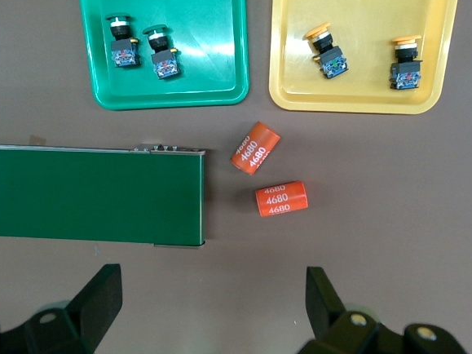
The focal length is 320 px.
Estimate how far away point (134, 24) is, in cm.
50.5
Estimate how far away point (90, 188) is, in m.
0.494
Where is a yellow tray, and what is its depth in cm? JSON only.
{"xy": [374, 3], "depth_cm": 48.1}
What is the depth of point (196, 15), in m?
0.498
